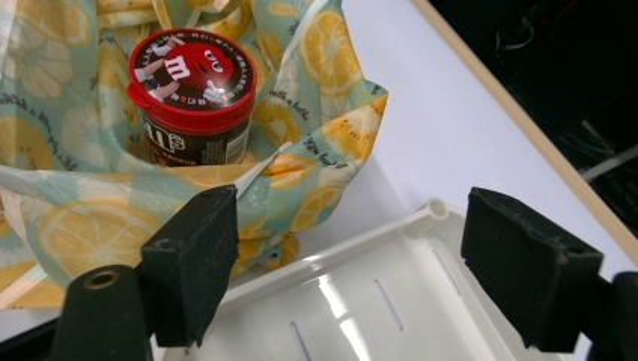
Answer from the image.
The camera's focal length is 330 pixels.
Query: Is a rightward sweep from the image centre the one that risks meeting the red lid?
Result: no
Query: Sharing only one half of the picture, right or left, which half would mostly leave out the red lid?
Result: right
